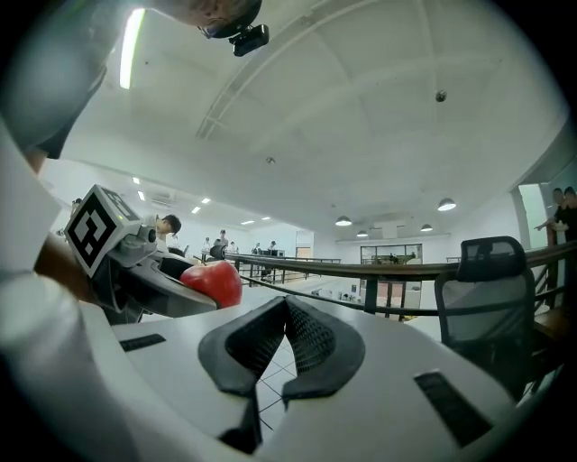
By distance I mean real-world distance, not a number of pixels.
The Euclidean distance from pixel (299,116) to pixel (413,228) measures 5.84 meters.
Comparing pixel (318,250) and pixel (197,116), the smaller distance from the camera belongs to pixel (197,116).
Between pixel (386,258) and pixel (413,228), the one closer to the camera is pixel (413,228).
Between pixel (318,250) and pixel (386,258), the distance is 3.14 meters.
